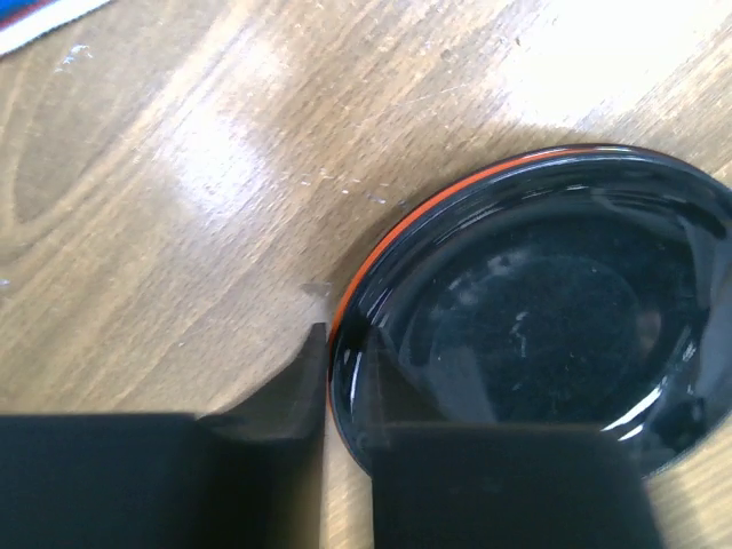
the depth at the surface at (414, 87) (m)? Answer: 0.137 m
Of the two, the surface at (374, 170) and the surface at (310, 396), which is closest to the camera? Answer: The surface at (310, 396)
I wonder if the surface at (458, 39) is further away from the camera than the surface at (501, 287). Answer: No
Work out how far the surface at (172, 300) is from the surface at (374, 170). Answer in m. Answer: 0.087 m
Say whether the surface at (157, 329) is located less than 0.08 m from the camera that shot this. Answer: No
